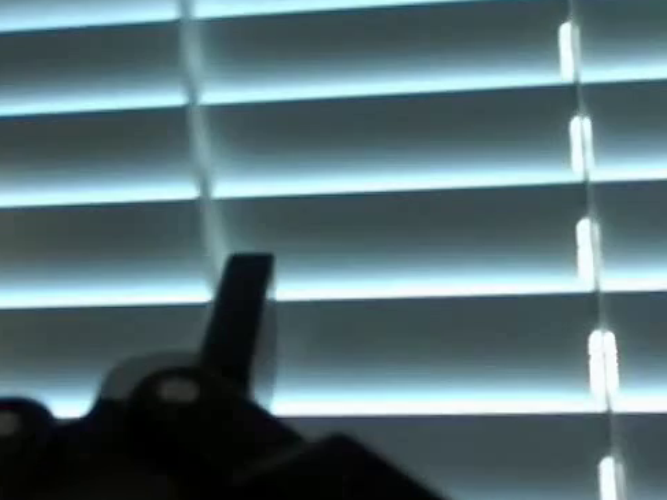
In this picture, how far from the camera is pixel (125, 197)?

239 mm.

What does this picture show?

A dark, silhouetted mechanical part, likely a gripper, is in front of closed or nearly closed window blinds with bright light showing between the slats.

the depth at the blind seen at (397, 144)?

234 mm.

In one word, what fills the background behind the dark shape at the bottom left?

Blinds

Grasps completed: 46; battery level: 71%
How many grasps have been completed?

46 grasps

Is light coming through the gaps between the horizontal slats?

Yes, it is.

